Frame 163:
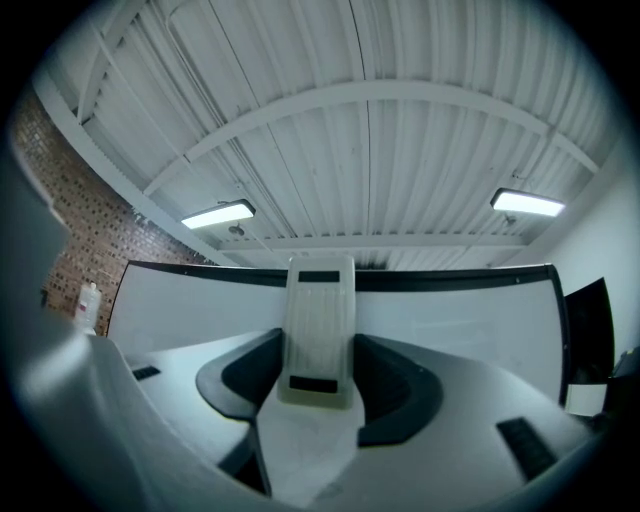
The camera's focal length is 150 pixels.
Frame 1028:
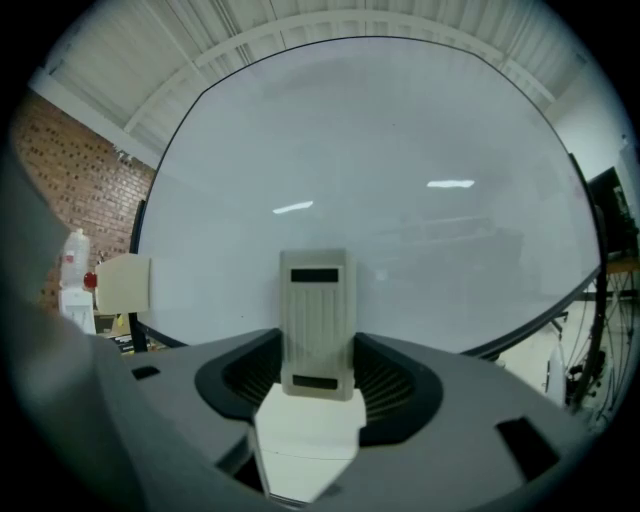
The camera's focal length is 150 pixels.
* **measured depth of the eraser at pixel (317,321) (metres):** 0.1
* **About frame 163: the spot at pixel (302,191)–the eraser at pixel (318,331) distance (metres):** 1.7
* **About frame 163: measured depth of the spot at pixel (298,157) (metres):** 1.2
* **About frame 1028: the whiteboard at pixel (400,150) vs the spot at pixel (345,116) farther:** spot at pixel (345,116)
